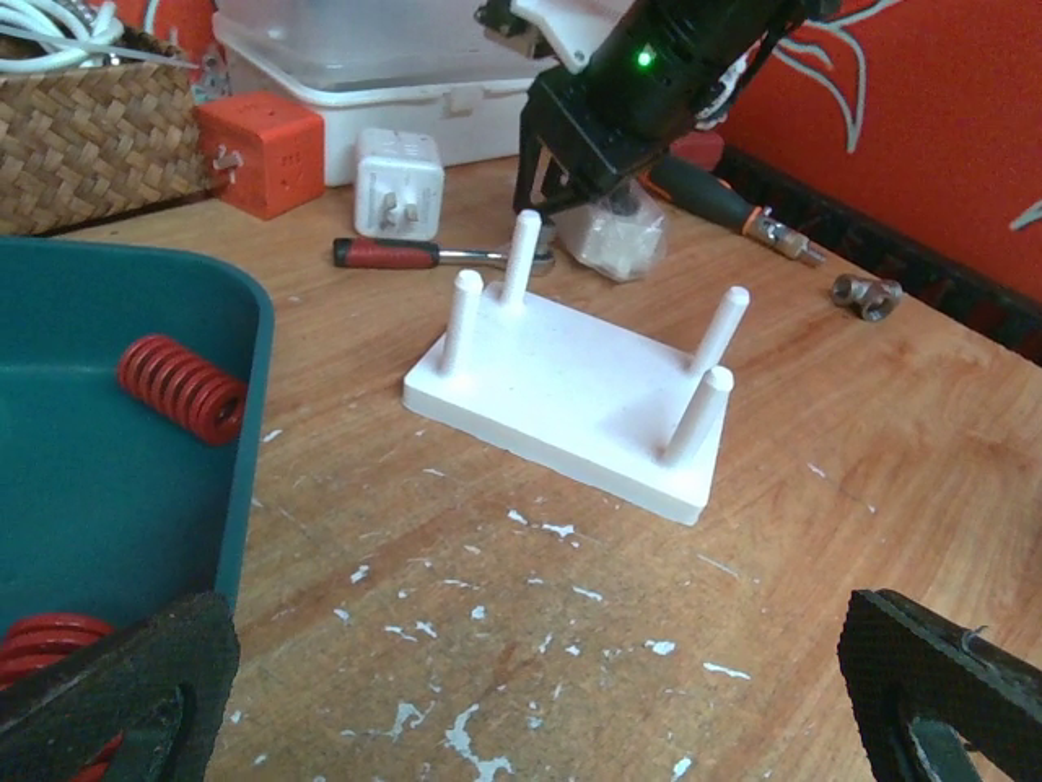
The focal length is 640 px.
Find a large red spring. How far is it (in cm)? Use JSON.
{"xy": [160, 373], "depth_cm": 26.8}
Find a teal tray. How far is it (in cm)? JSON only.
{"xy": [124, 514], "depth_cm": 24.4}
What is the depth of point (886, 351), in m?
0.474
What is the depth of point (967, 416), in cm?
42.9
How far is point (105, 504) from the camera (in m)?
0.245
